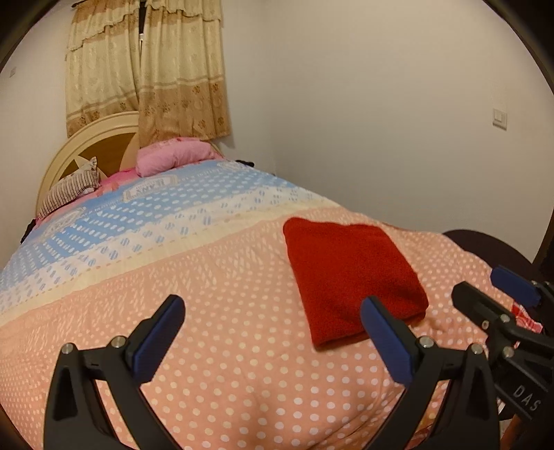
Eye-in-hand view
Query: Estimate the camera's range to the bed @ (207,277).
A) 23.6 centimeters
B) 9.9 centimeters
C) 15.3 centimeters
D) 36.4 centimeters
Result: D)
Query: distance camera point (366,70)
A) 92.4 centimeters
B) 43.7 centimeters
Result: A)
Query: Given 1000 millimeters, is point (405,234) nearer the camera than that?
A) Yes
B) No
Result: A)
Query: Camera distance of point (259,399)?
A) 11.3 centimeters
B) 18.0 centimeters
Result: B)
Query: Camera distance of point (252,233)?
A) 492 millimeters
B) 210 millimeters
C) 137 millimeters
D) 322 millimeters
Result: A)
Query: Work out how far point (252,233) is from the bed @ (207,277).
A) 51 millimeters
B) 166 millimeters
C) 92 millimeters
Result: B)
